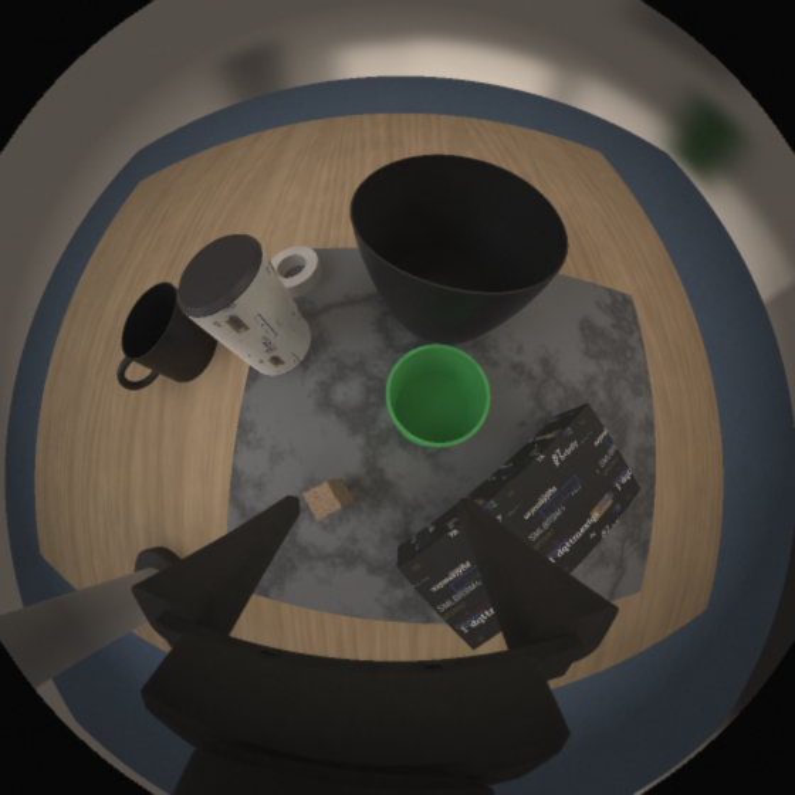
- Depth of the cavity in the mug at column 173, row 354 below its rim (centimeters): 7
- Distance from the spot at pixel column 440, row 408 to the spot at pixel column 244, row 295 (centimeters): 17
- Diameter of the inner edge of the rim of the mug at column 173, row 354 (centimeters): 8
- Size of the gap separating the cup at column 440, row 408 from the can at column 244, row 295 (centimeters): 9
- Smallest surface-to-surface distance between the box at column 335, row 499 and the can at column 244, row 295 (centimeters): 11
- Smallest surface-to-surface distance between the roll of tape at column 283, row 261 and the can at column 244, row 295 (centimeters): 2
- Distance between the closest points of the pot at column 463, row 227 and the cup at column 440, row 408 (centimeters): 1
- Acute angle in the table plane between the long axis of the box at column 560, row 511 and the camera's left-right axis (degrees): 37
